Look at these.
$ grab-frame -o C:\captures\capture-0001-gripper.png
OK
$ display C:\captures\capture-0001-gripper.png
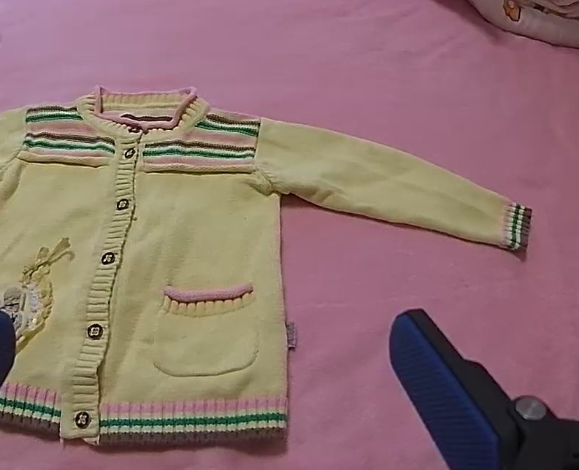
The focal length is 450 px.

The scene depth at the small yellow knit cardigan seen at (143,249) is 0.375 m.
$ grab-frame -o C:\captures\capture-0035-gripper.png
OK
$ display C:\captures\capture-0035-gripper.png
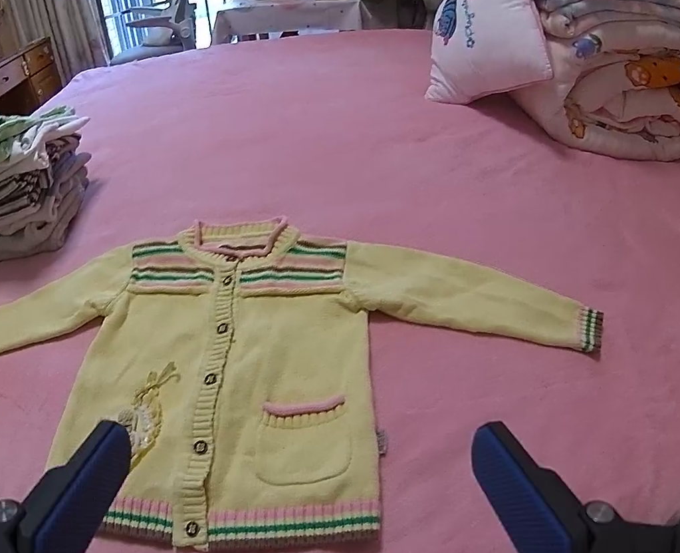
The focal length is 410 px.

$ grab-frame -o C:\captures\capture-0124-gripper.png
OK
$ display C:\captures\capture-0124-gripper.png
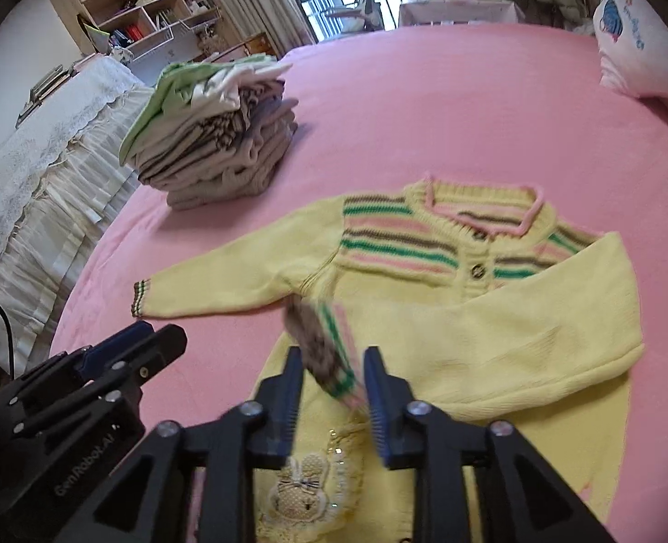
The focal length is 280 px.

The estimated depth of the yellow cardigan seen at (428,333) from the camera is 0.192 m.
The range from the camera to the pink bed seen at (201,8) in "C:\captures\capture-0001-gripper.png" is 0.674 m.
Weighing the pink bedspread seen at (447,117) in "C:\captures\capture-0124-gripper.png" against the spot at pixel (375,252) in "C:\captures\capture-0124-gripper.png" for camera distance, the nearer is the spot at pixel (375,252) in "C:\captures\capture-0124-gripper.png".
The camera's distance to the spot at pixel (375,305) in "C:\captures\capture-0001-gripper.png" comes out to 0.386 m.
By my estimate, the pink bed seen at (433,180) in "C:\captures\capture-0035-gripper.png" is 0.648 m from the camera.
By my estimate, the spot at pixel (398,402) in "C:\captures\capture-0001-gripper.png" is 0.333 m from the camera.
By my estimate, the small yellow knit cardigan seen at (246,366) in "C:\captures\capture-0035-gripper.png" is 0.371 m from the camera.
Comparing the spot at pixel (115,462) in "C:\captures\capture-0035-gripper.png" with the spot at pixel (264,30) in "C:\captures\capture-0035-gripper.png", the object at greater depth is the spot at pixel (264,30) in "C:\captures\capture-0035-gripper.png".
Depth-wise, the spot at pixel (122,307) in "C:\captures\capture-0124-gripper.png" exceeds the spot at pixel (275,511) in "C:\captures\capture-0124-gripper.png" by 0.219 m.
